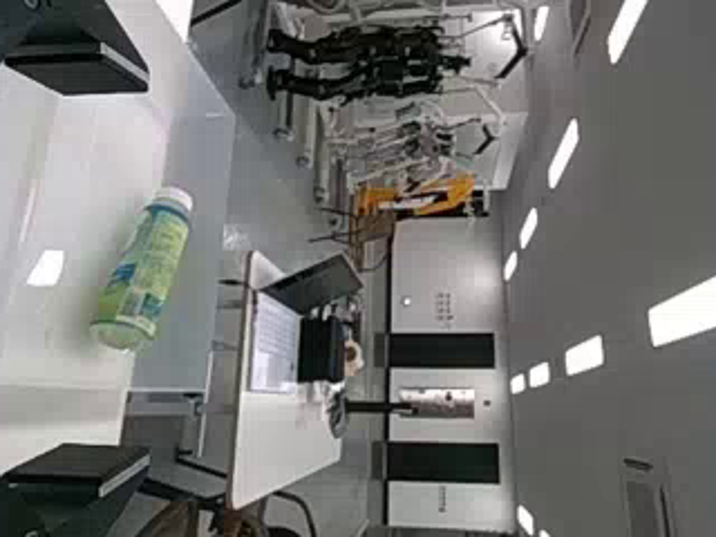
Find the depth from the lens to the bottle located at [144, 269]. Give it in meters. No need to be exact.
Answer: 0.46 meters, roughly.
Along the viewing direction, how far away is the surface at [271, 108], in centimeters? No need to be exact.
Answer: 344 centimeters or so.
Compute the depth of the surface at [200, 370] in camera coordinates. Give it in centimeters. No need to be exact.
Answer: It's about 52 centimeters away.
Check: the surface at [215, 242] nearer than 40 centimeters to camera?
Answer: No
